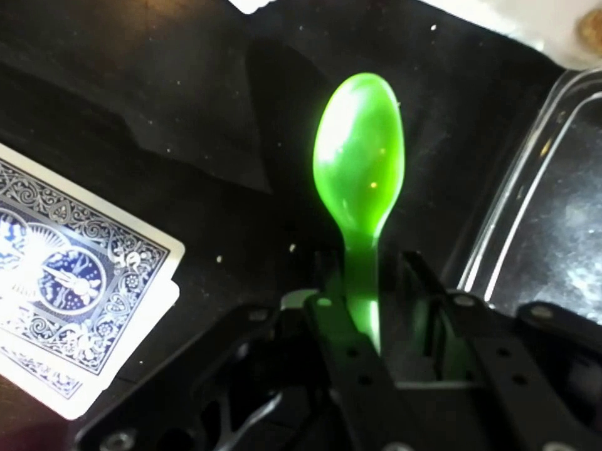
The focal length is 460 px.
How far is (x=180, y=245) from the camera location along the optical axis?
0.551 ft

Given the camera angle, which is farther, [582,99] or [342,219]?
[582,99]

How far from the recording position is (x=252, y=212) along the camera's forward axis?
17.0cm

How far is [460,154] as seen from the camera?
0.177 meters

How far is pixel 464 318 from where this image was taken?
120mm

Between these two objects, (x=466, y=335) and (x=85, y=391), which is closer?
(x=466, y=335)

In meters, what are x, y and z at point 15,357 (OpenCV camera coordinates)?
(-0.105, 0.049, 0.166)

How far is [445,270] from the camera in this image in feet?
0.601

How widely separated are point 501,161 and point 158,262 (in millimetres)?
136

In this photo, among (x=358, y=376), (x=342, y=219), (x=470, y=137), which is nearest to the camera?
(x=358, y=376)

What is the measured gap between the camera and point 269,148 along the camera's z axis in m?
0.168

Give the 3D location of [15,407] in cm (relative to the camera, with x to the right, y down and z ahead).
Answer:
(-10.7, 6.8, 16.9)

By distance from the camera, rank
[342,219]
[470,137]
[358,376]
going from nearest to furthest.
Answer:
1. [358,376]
2. [342,219]
3. [470,137]

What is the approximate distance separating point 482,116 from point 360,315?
0.291 ft

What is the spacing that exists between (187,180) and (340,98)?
6.2cm

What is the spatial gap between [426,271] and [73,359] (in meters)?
0.131

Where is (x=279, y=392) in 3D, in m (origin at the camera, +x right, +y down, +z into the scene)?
(-0.006, 0.045, 0.122)

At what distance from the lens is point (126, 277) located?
0.548ft

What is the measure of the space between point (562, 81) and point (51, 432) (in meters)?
0.236

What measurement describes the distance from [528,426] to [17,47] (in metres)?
0.179

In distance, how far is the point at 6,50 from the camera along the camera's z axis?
6.01 inches

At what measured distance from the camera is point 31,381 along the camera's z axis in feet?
0.552

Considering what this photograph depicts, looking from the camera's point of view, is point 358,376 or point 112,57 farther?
point 112,57
